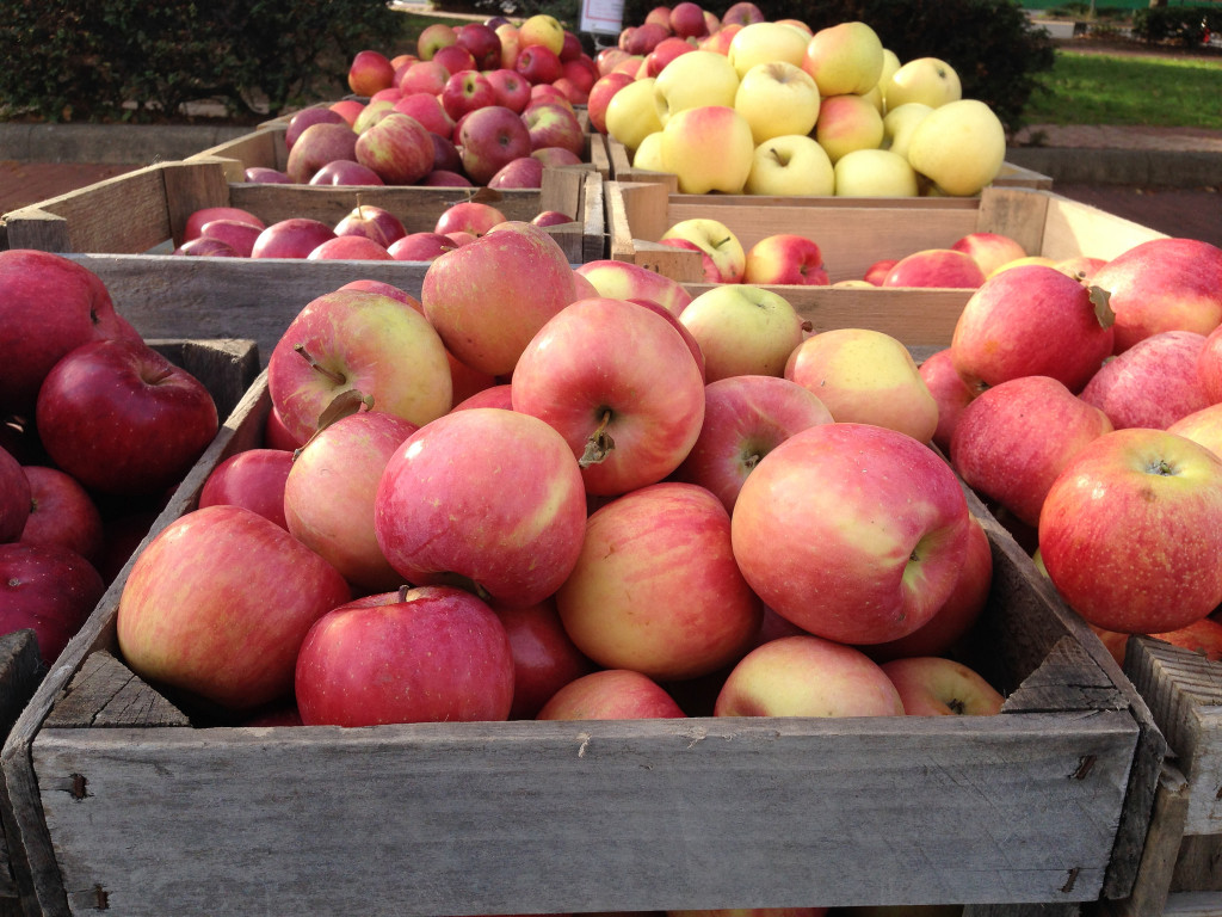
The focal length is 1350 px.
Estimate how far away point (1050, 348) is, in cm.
59.4
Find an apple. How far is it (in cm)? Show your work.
Position in the image: (851, 531)
Edge pixels: (735, 510), (966, 552)
Size in pixels = sqrt((966 - 735)^2 + (552 - 510)^2) = 235 px
True size: about 7.6 cm
Depth = focal length * true size / size in pixels = 1350 * 7.6 / 235 = 43.7 cm
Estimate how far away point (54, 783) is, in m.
0.391
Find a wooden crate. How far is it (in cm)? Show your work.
Position in the image: (865, 245)
Edge pixels: (611, 240), (1159, 235)
Size in pixels = sqrt((1159 - 611)^2 + (240 - 235)^2) = 548 px
True size: about 40.8 cm
Depth = focal length * true size / size in pixels = 1350 * 40.8 / 548 = 100.5 cm
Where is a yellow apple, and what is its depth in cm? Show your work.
Position in the image: (865, 380)
Edge pixels: (798, 345), (936, 417)
Size in pixels = sqrt((936 - 798)^2 + (417 - 345)^2) = 156 px
True size: about 6.4 cm
Depth = focal length * true size / size in pixels = 1350 * 6.4 / 156 = 55.4 cm
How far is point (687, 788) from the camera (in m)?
0.400
